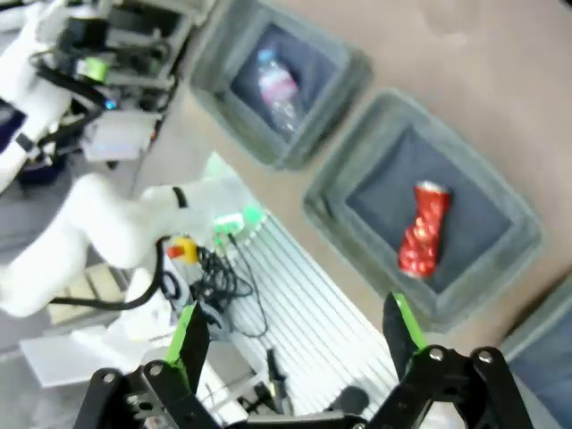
the bottle near (276, 88) to pixel (33, 130) dist:
47.3 centimetres
pixel (445, 198) to pixel (487, 271) dist:
11.8 centimetres
pixel (413, 374) to pixel (177, 181) dist:
237.3 centimetres
pixel (510, 50) to pixel (462, 113) dist:
12.4 centimetres
the bottle near (276, 88) distance from viewpoint:
50.0 centimetres
pixel (487, 271) depth estimate:
37.7 centimetres
